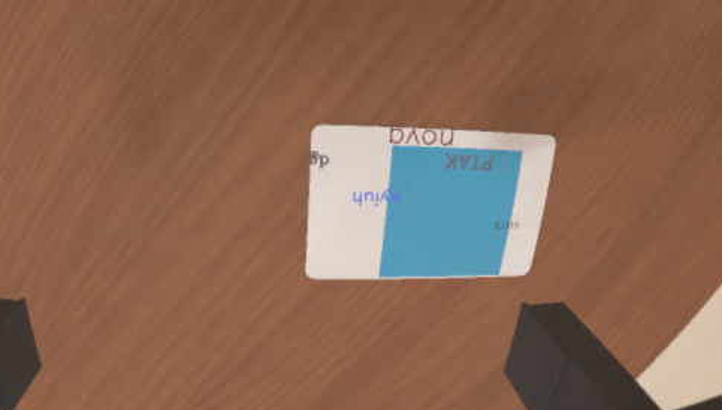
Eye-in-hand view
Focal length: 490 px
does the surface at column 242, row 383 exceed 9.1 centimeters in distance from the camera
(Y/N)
Y
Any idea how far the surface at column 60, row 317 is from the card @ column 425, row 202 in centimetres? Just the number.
14.4
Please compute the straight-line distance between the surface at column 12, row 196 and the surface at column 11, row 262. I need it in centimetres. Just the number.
2.8
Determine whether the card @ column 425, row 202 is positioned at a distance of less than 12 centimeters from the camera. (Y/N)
N
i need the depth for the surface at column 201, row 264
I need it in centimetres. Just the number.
16.2
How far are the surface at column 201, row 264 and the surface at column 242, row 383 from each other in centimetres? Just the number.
5.7
